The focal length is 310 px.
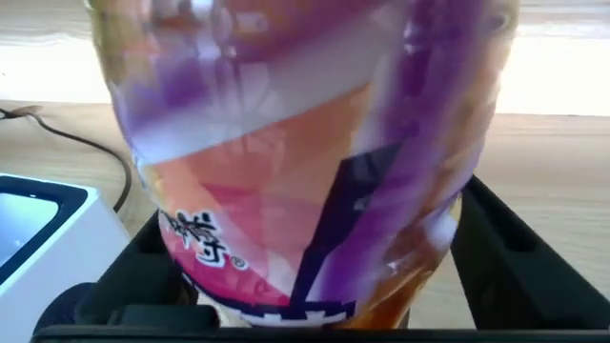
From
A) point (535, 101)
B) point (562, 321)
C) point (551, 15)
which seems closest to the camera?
point (562, 321)

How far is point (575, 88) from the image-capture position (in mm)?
349

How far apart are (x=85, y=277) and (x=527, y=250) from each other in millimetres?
217

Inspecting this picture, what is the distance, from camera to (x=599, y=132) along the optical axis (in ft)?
1.092

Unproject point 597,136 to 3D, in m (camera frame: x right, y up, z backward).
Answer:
(0.315, 0.042, -0.328)

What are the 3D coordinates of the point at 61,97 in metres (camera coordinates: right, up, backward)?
(-0.392, 0.128, -0.503)

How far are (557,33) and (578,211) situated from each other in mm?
195

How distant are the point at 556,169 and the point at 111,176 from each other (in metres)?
0.438

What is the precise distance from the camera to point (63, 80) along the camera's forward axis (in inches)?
19.04

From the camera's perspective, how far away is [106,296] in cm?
6.7

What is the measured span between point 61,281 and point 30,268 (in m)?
0.020

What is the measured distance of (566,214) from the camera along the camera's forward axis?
0.809ft

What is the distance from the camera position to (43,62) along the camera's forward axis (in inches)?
18.55

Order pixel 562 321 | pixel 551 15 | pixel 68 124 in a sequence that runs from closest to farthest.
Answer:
pixel 562 321, pixel 551 15, pixel 68 124

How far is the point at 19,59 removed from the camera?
0.476m

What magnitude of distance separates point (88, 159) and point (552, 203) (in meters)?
0.461

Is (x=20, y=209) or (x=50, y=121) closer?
(x=20, y=209)

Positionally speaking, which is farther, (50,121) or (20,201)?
(50,121)

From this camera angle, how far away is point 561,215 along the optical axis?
246 mm

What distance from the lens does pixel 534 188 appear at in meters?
0.272

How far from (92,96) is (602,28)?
657 mm

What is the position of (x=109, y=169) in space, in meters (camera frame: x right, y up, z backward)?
(-0.207, 0.007, -0.332)
